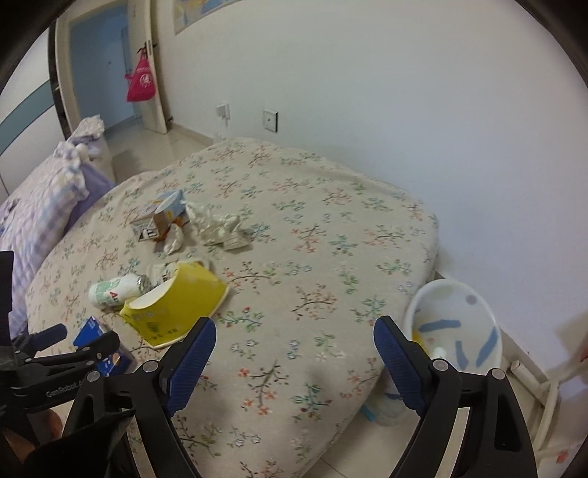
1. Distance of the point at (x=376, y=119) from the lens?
The point at (x=376, y=119) is at a depth of 489 millimeters.
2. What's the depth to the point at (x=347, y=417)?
The camera sees the point at (x=347, y=417) at a depth of 215 millimeters.
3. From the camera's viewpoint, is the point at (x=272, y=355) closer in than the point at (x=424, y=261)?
yep
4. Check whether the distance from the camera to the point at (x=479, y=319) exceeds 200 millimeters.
yep
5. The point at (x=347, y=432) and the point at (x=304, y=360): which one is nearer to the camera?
In this photo, of the point at (x=347, y=432) and the point at (x=304, y=360), the one closer to the camera is the point at (x=304, y=360).
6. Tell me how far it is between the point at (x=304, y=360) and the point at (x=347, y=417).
Measured in 3D, the distance from the point at (x=304, y=360) to the point at (x=347, y=417) is 99 millimeters.
